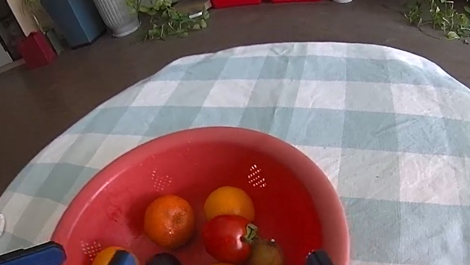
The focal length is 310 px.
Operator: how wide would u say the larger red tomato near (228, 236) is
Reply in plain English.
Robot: The larger red tomato near (228, 236): about 3.2 cm.
